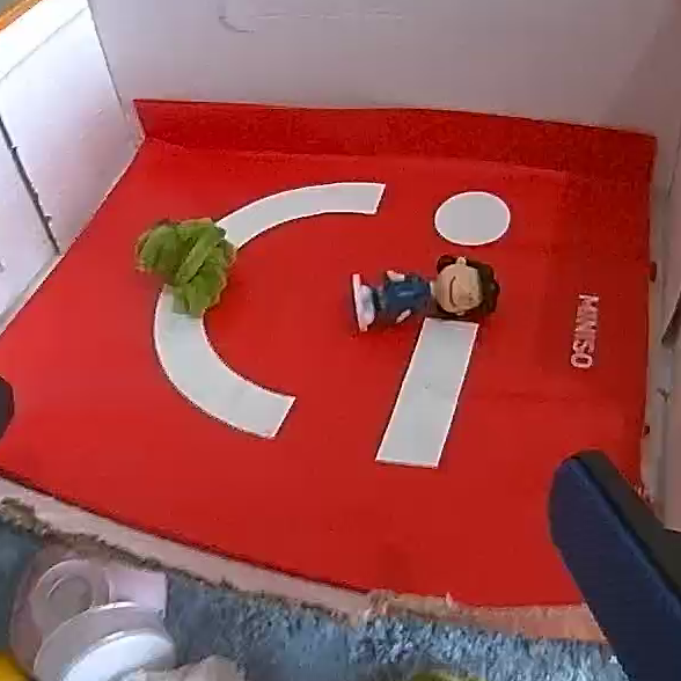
> To get the knitted toy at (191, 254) more centred, should the arm rotate the camera a bit right?
No.
> Using clock directions with 12 straight ahead, is the knitted toy nearer 3 o'clock or 9 o'clock for someone in front of the camera facing it?
3 o'clock.
